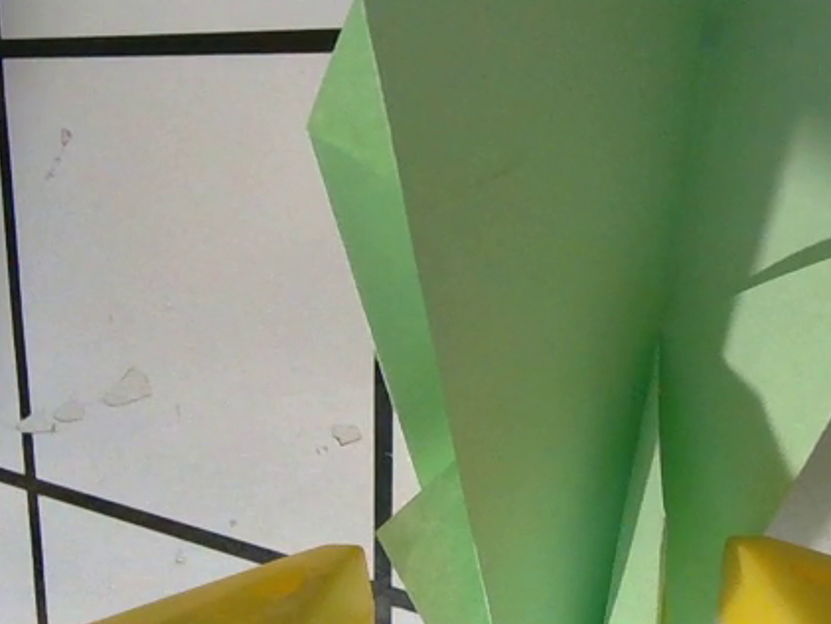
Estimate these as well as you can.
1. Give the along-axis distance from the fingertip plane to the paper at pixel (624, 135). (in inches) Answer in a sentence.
Ignoring sideways offset, the paper at pixel (624, 135) is ahead of the fingertips along the gripper's axis by 0.9 inches.
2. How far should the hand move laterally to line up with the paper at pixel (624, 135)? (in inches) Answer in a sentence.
Lining my fingers up with the paper at pixel (624, 135) takes a sideways move of 0.4 inches right.
